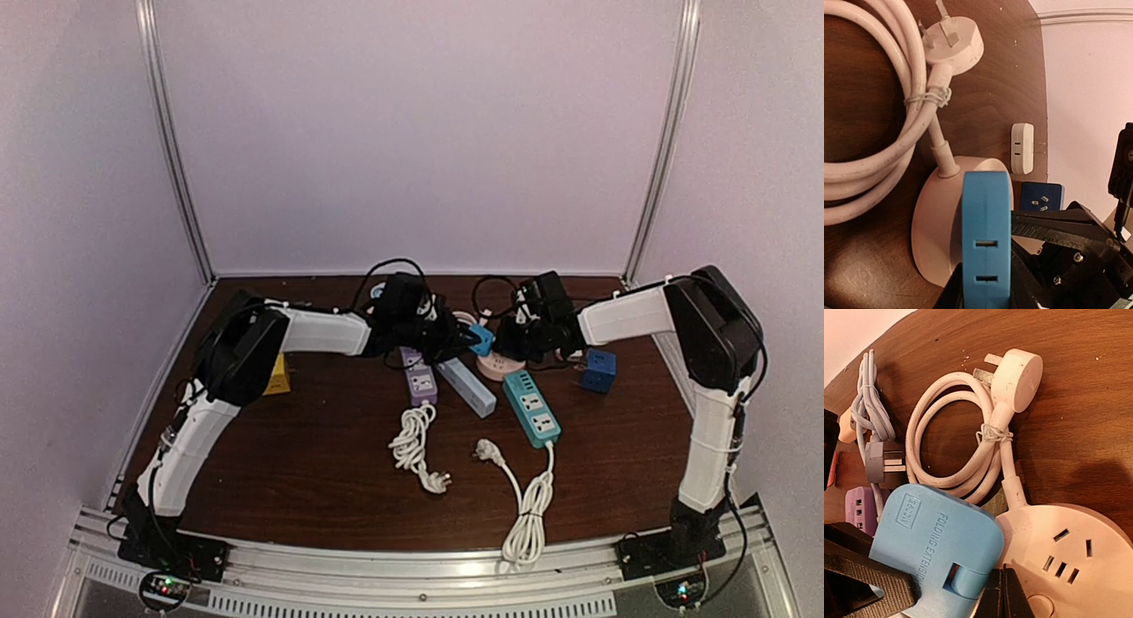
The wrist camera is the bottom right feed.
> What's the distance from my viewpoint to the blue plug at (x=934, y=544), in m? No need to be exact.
It's roughly 0.09 m from the lens.
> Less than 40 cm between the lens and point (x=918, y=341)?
yes
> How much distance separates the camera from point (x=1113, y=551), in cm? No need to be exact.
Close to 7 cm.
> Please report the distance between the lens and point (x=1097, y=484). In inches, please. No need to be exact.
Roughly 4 in from the viewpoint.
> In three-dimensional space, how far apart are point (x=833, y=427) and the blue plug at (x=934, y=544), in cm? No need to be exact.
11 cm
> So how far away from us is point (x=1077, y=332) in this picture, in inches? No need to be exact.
Its depth is about 5 in.
